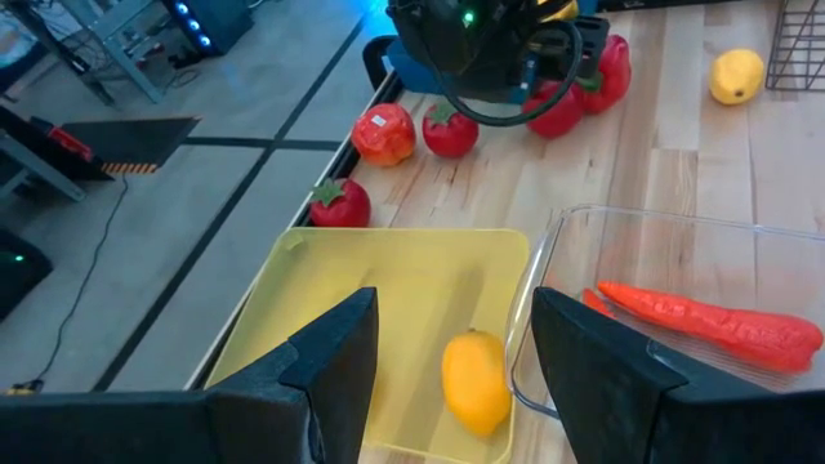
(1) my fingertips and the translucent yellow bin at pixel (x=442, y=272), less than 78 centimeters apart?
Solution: yes
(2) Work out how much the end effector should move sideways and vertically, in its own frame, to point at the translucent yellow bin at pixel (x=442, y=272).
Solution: right: 1.5 centimeters, down: 12.5 centimeters
